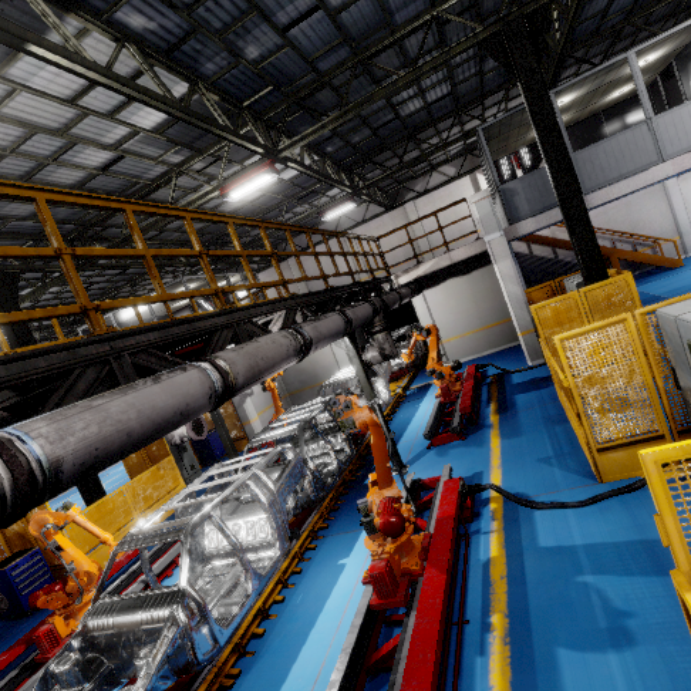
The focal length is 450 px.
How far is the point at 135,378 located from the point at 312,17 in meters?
8.54

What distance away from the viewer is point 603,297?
967 centimetres

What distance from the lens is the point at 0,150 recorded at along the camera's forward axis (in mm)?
9127

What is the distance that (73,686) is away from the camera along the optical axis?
16.3 feet

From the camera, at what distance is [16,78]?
7614 millimetres

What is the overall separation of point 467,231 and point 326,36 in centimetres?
1700

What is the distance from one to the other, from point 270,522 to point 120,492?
708 centimetres

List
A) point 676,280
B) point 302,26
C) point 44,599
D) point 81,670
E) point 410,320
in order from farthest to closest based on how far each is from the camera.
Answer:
point 410,320
point 676,280
point 302,26
point 44,599
point 81,670

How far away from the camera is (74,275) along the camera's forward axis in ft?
12.6

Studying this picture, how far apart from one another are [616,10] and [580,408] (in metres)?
14.8

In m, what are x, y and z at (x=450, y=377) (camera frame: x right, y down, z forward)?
(2.97, 0.93, 12.98)

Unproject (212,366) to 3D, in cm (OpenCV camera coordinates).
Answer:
(-124, 20, 421)

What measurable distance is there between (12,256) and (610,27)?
63.7 feet

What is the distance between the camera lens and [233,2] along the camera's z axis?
26.0ft

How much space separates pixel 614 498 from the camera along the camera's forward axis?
606cm

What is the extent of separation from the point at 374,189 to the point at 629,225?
503 inches

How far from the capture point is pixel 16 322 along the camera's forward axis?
326 cm

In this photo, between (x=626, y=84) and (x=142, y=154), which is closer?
(x=142, y=154)

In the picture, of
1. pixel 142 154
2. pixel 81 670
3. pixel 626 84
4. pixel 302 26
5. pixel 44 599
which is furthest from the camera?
pixel 626 84

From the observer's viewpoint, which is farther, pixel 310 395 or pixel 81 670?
pixel 310 395

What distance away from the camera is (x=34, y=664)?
6842 millimetres

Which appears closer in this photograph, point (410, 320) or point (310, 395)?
point (310, 395)

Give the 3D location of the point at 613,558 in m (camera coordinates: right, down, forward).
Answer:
(2.97, 2.37, 5.01)
